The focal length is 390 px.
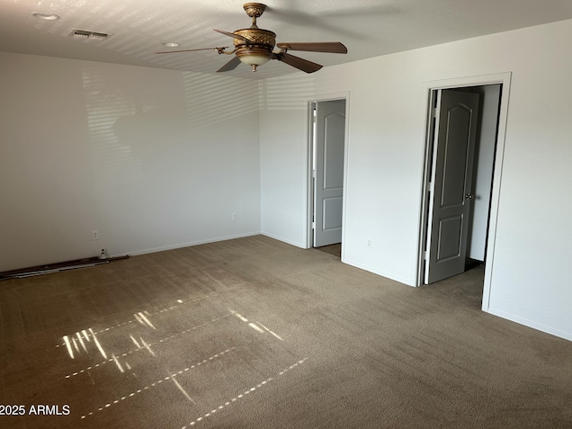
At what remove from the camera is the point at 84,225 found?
5.02 metres

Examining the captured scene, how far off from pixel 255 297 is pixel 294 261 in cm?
130

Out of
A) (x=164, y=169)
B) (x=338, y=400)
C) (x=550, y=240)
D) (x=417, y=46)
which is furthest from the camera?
(x=164, y=169)

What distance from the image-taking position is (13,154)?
445cm

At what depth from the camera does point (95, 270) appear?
4816mm

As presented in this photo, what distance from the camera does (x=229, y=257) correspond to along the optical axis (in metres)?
5.37

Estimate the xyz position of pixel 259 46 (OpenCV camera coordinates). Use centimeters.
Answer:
(-17, -104, 245)

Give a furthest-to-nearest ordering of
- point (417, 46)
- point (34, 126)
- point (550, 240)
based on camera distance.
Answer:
point (34, 126) > point (417, 46) > point (550, 240)

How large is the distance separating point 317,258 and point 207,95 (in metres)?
2.83

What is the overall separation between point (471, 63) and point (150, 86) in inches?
153

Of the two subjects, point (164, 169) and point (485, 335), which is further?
point (164, 169)

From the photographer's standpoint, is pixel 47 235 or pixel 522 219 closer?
pixel 522 219

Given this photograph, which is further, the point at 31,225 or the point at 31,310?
the point at 31,225

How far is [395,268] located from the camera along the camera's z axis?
14.8ft

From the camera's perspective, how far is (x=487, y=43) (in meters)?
3.41

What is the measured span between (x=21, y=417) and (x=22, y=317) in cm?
154

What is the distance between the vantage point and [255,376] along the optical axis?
269 cm

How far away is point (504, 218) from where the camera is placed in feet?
11.4

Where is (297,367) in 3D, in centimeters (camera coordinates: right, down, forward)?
(8, 108, 279)

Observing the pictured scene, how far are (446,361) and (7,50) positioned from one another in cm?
520

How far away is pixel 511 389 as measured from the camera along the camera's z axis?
2554 mm

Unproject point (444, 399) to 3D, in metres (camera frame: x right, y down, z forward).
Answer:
(0.99, 1.15, 2.45)

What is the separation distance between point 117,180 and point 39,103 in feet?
3.99
